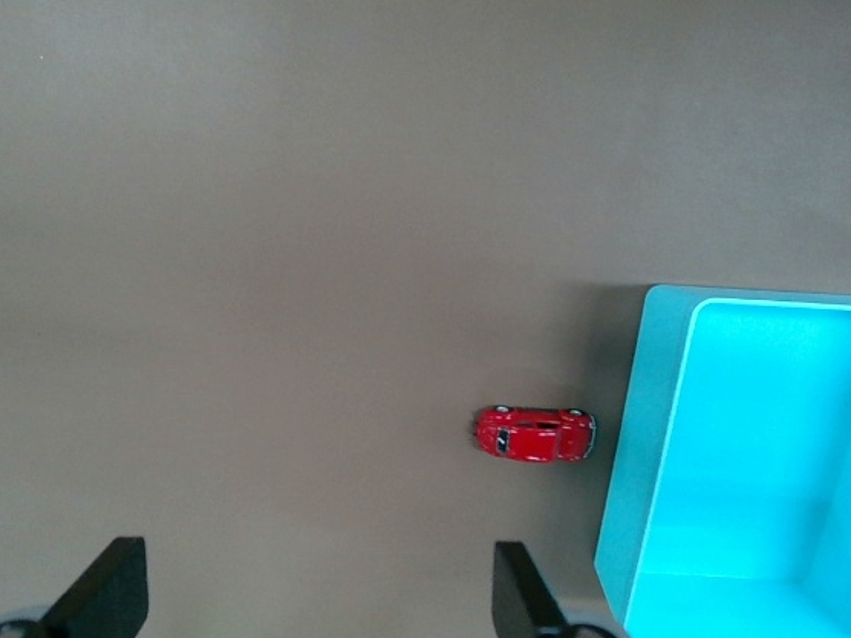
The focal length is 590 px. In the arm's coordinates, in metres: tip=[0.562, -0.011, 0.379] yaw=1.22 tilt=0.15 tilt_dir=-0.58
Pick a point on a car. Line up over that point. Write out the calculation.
Car: pixel (522, 435)
Spot straight below the gripper: (362, 296)
Error right in the picture ≈ 0.144 m
Error up in the picture ≈ -0.122 m
Picture right, in the arm's axes = (cos(yaw), sin(yaw)) = (cos(1.22), sin(1.22)) = (0.344, 0.939)
Picture up, in the arm's axes = (-sin(yaw), cos(yaw)) = (-0.939, 0.344)
Move = error right * picture right + error up * picture up = 0.144 * (0.344, 0.939) + (-0.122) * (-0.939, 0.344) = (0.164, 0.093) m
New position = tip + move = (0.562, -0.011) + (0.164, 0.093) = (0.726, 0.082) m
Distance to move = sqrt(0.164^2 + 0.093^2) = 0.189 m
Lined up already (within 0.02 m)? 0.189 >= 0.02, so no
